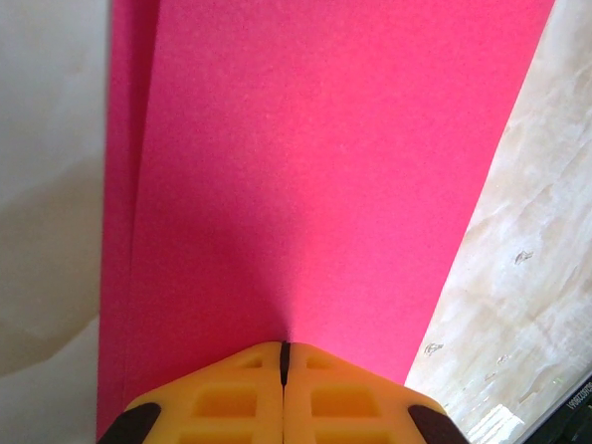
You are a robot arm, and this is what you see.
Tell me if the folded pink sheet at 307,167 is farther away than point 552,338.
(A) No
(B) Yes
A

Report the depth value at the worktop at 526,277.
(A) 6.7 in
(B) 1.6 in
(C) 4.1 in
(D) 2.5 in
A

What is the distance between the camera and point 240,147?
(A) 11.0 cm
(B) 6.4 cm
B

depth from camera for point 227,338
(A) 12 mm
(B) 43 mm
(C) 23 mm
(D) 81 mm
D

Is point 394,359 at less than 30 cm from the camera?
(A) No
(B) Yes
B

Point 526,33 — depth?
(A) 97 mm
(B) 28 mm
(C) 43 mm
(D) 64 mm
A

